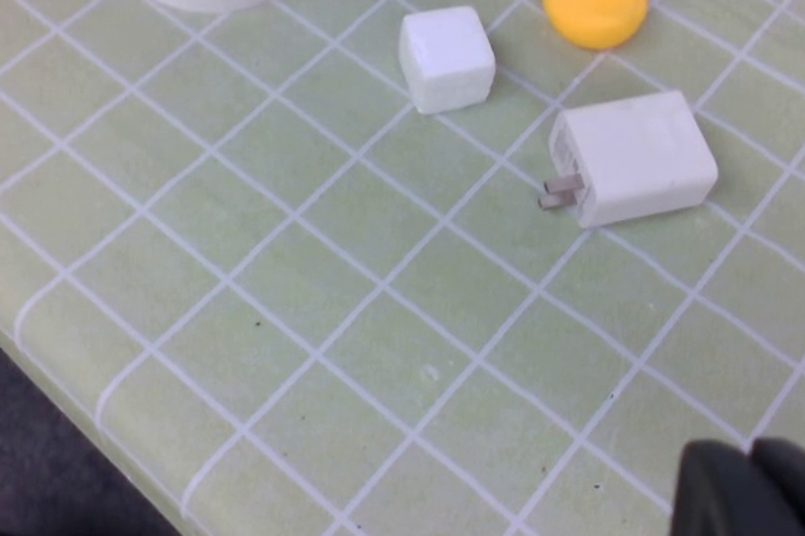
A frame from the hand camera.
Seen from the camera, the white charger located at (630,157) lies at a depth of 37 cm.
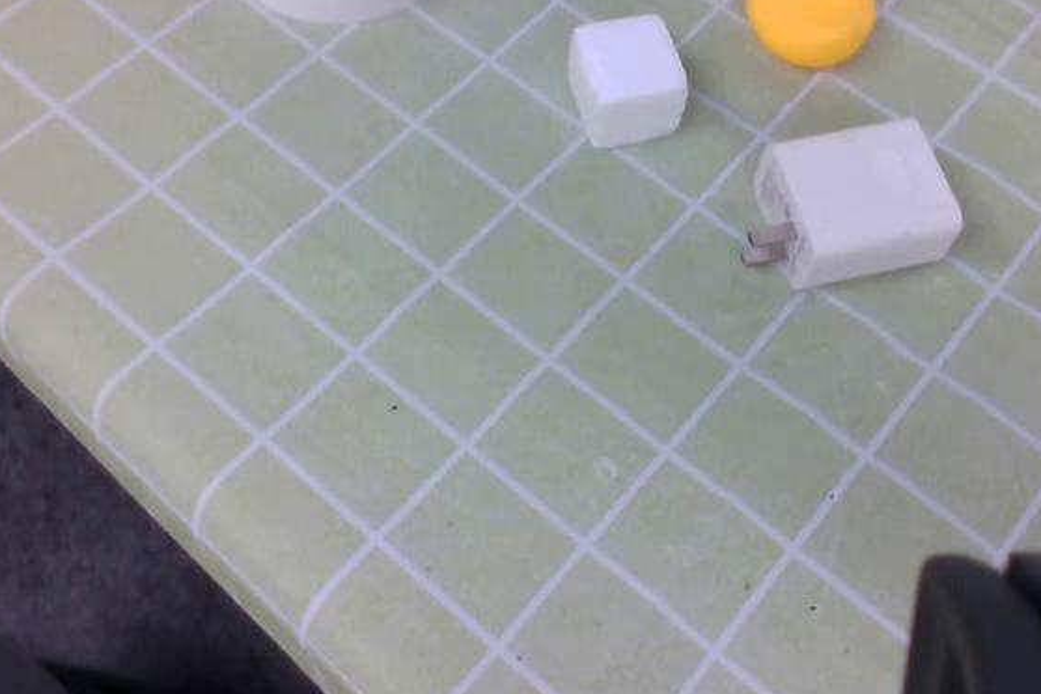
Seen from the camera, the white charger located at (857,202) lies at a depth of 37 cm.
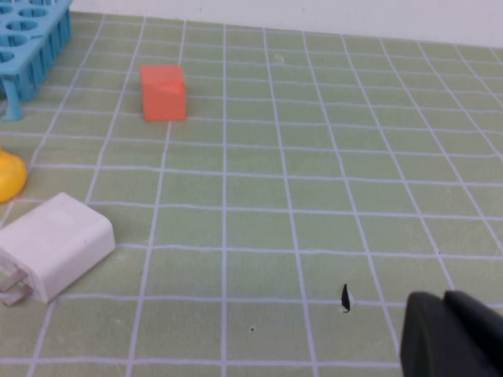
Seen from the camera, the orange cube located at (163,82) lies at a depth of 41 cm.
